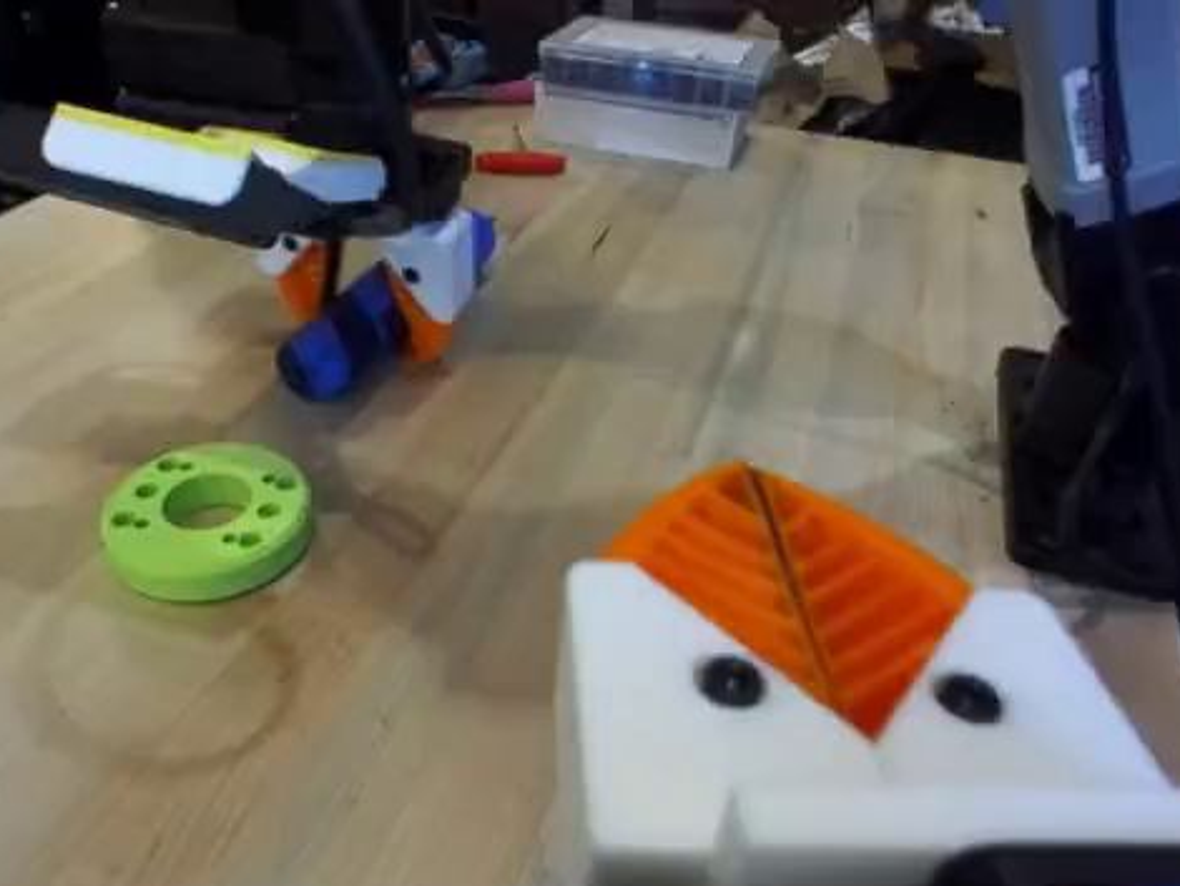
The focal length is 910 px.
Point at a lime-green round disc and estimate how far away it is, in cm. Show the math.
Location: (207, 528)
Edge pixels: (101, 523), (310, 523)
Size in the image = 310 - 101 = 209 px
Actual size ≈ 8.8 cm
Distance from the camera = focal length · actual size / size in the image = 910 · 8.8 / 209 = 38.3 cm
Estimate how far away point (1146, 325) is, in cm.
37.7
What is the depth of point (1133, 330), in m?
0.384
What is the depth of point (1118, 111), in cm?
35.4
